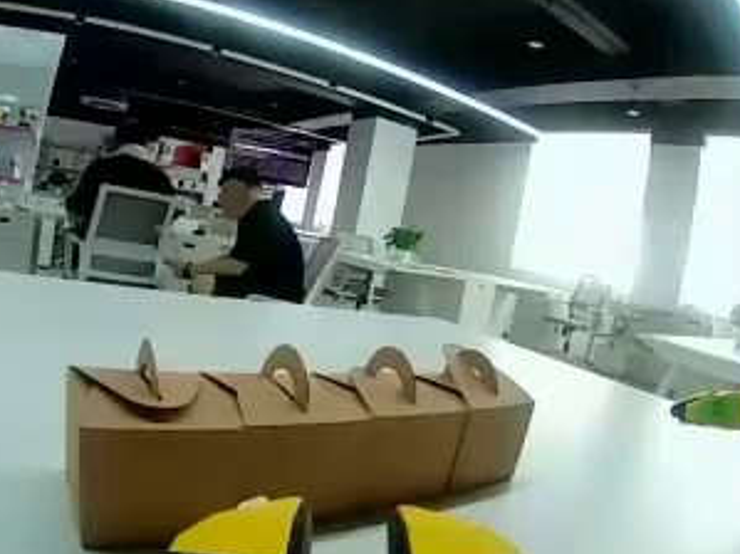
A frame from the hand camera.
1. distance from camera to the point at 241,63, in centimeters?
478.2 cm from the camera.
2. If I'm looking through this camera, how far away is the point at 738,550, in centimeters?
33.6 cm, roughly.
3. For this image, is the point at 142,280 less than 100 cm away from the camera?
nope
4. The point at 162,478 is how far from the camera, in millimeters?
Looks like 259 mm.
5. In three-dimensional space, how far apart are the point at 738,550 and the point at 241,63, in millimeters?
I'd say 5290 mm.
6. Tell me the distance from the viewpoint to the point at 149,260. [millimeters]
Depth: 2558 mm.
